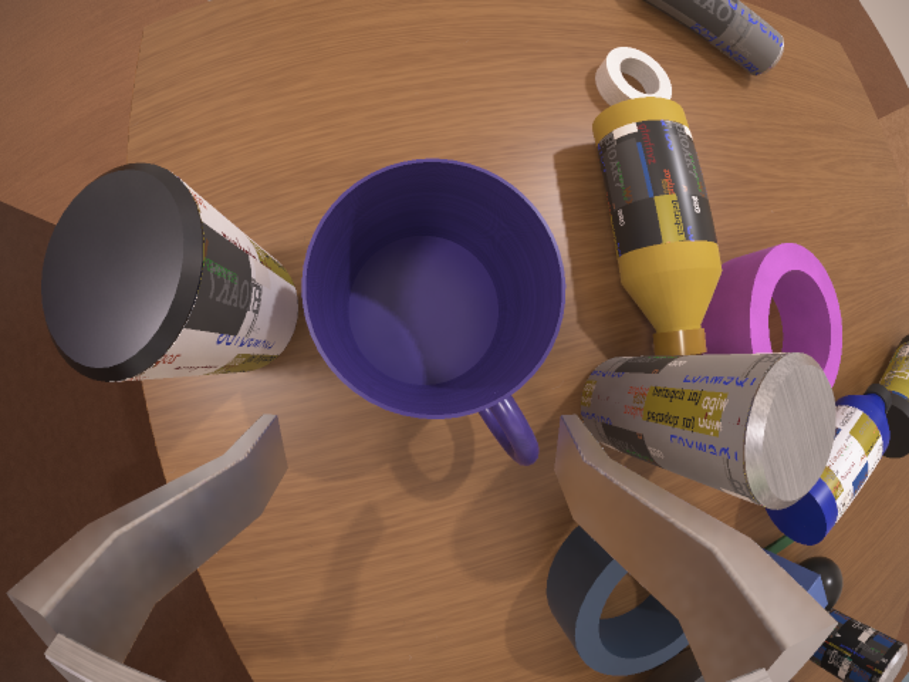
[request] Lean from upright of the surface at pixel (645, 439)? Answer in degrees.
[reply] 0°.
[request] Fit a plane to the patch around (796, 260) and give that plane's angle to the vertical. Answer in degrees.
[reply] 90°.
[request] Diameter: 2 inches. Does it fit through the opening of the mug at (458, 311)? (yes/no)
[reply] Yes.
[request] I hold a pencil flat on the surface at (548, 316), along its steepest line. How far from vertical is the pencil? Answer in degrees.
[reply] 2°.
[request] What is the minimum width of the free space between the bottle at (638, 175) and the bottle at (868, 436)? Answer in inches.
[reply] 5 inches.
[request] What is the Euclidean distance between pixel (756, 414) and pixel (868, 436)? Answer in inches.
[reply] 9 inches.
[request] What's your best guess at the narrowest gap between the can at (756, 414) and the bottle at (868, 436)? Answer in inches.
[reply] 4 inches.
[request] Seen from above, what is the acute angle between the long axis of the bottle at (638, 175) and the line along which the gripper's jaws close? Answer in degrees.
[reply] 85°.
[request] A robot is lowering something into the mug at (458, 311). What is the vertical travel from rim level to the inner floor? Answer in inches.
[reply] 3 inches.
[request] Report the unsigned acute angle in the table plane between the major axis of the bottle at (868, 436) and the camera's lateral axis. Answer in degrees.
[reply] 29°.
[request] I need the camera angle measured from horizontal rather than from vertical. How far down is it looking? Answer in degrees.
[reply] 82°.
